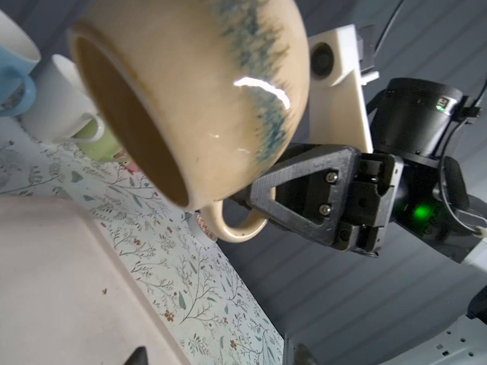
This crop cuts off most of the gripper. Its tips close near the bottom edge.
Query: With respect to the gripper, is the white mug located on the left or on the right?
1: right 2: left
Result: 2
Query: Robot, how far up or down in your own frame do you need to shift to line up with the beige cup?
1: up 9.2 centimeters 2: down 9.2 centimeters
Result: 1
Query: how far sideways is the beige cup from the tool tip
Measure in centimeters.
Result: Left 0.9 centimeters.
Query: What forward distance along the gripper's pointing direction separates the fingertips from the beige cup?
1: 6.4 centimeters 2: 29.0 centimeters 3: 13.6 centimeters 4: 3.0 centimeters
Result: 4
